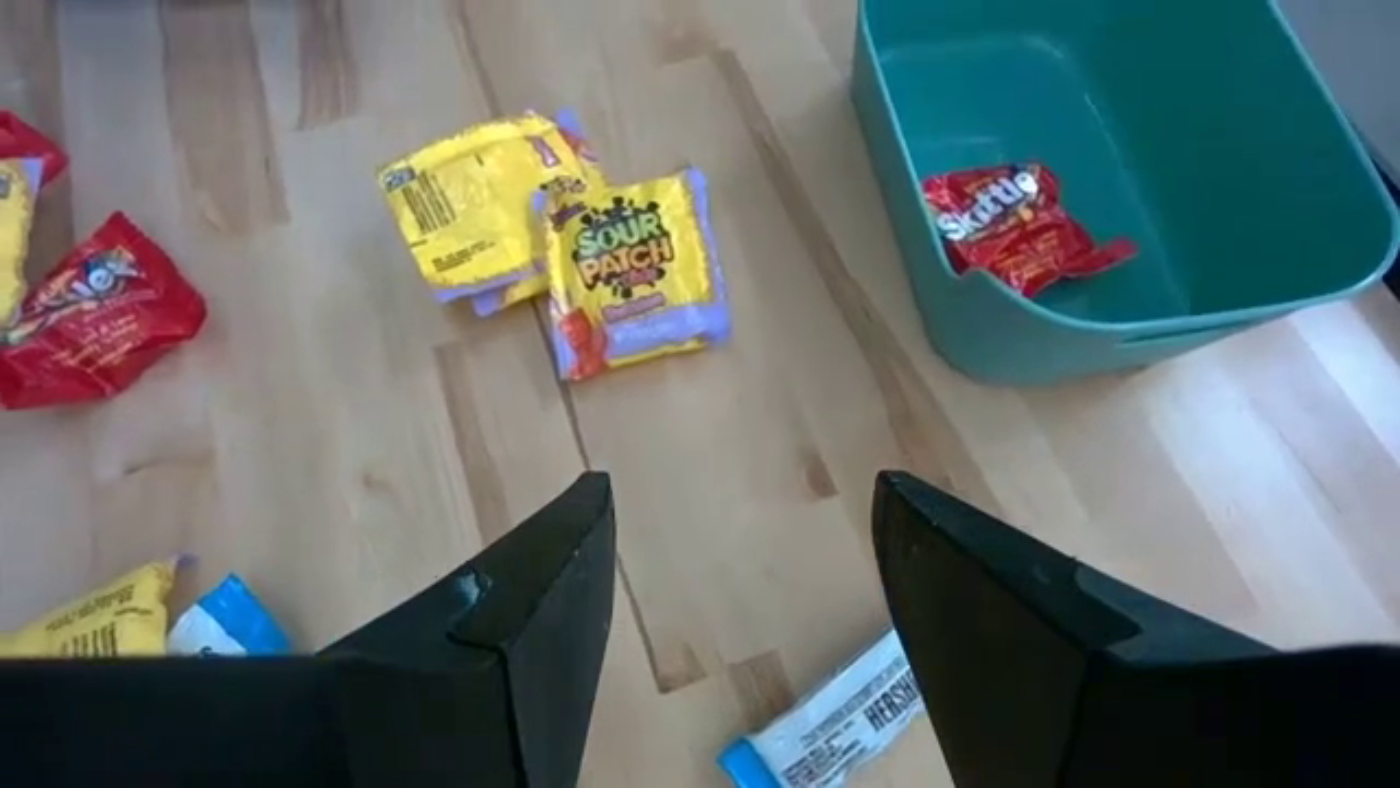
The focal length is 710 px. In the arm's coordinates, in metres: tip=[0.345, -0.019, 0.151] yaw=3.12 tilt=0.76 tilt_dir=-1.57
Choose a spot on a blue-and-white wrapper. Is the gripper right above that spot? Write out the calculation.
Blue-and-white wrapper: pixel (832, 712)
Spot straight below the gripper: (734, 616)
Offset right in the image: about 0.032 m
Offset up in the image: about -0.031 m
Image right, in the arm's axes = (cos(yaw), sin(yaw)) = (cos(3.12), sin(3.12)) = (-1.000, 0.022)
Image up, in the arm's axes = (-sin(yaw), cos(yaw)) = (-0.022, -1.000)
Move = offset right * image right + offset up * image up = 0.032 * (-1.000, 0.022) + (-0.031) * (-0.022, -1.000) = (-0.031, 0.032) m
New position = tip + move = (0.345, -0.019) + (-0.031, 0.032) = (0.314, 0.013) m
Distance to move = sqrt((-0.031)^2 + 0.032^2) = 0.045 m
Lined up (within 0.02 m)? 0.045 >= 0.02, so no
